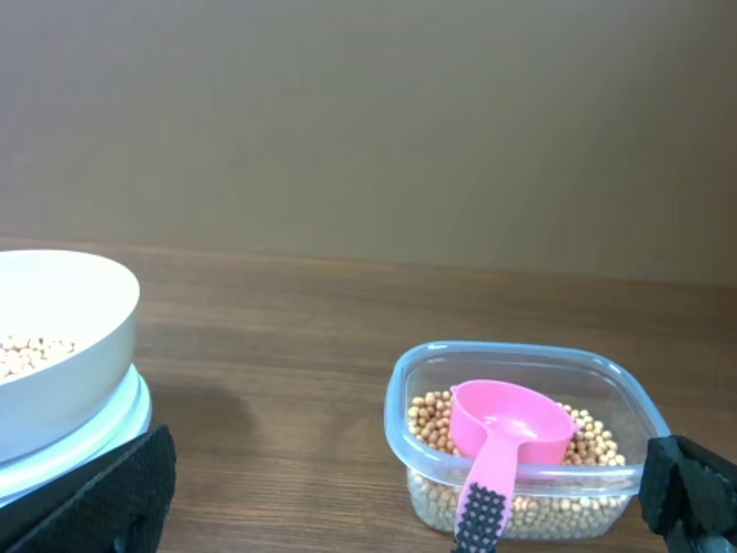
> Are the jaws nearer the scoop or the white bowl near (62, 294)?
My pick is the scoop.
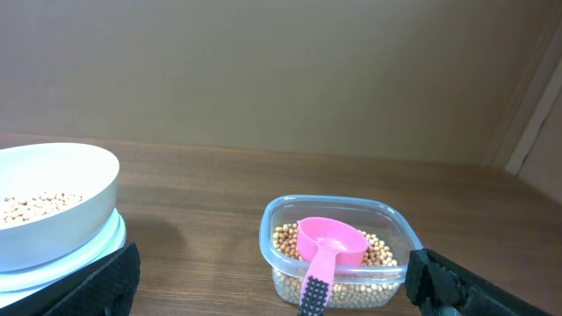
> Are the jaws nearer the white bowl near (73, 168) or the scoop?
My pick is the scoop.
